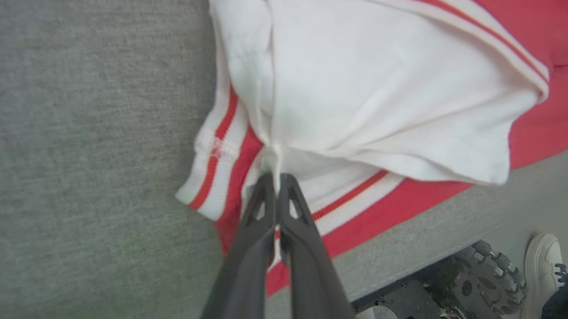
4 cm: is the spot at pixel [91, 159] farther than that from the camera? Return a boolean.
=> true
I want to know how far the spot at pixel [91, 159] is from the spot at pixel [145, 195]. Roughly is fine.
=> 2 cm
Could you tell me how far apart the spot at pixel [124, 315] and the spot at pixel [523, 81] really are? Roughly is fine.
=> 20 cm
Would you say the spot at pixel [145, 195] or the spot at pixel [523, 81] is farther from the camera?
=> the spot at pixel [523, 81]
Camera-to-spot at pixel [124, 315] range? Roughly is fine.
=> 9 cm
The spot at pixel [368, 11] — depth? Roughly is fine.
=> 11 cm
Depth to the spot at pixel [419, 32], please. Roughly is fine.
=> 12 cm
